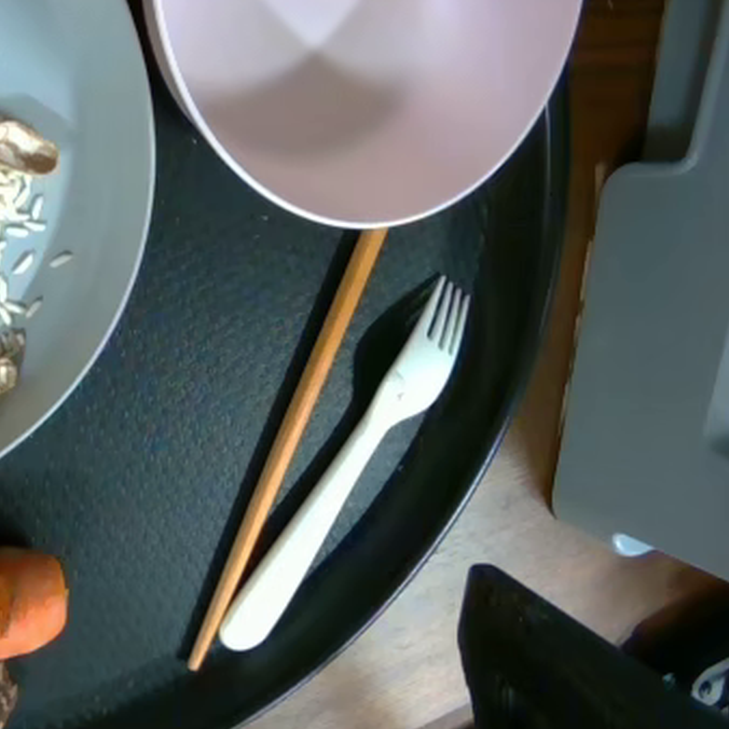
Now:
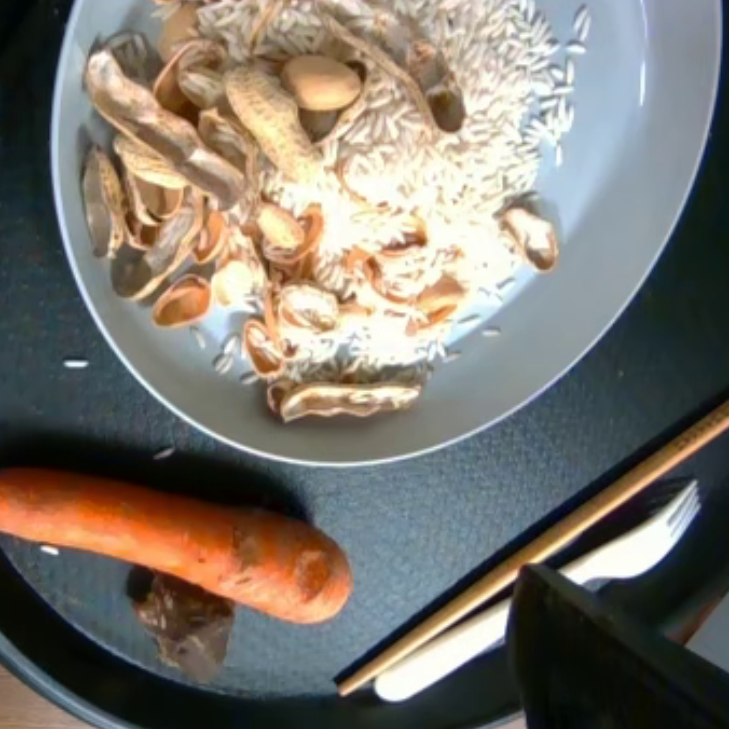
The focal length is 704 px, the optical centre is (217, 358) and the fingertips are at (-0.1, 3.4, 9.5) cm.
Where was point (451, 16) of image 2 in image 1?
out of view
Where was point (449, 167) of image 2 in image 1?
out of view
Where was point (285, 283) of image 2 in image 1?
out of view
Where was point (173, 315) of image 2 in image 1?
out of view
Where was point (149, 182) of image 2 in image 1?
out of view
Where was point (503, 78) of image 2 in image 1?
out of view
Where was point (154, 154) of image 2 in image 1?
out of view
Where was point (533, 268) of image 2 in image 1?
[43, 173]
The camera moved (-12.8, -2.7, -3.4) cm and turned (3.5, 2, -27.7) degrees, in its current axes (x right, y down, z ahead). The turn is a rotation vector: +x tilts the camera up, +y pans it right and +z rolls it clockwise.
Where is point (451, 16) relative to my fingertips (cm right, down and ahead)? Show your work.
In image 1: out of view, so can't triangulate
Estimated depth ≈ 17.8 cm
Right of the camera = (x - centre x) * depth / focal length = (451 - 217) * 17.8 / 704 = 5.9 cm
Down from the camera = (y - centre y) * depth / focal length = (16 - 358) * 17.8 / 704 = -8.6 cm
Offset = (right, down, depth) - fingertips = (5.9, -8.6, 17.8) - (-0.1, 3.4, 9.5) = (6.0, -12.0, 8.3) cm
Between the fingers? no
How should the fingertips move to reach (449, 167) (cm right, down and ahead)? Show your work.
In image 1: out of view, so can't triangulate
Estimated depth ≈ 18.4 cm
Right of the camera = (x - centre x) * depth / focal length = (449 - 217) * 18.4 / 704 = 6.1 cm
Down from the camera = (y - centre y) * depth / focal length = (167 - 358) * 18.4 / 704 = -5.0 cm
Offset = (right, down, depth) - fingertips = (6.1, -5.0, 18.4) - (-0.1, 3.4, 9.5) = (6.2, -8.4, 8.9) cm
Between the fingers? no
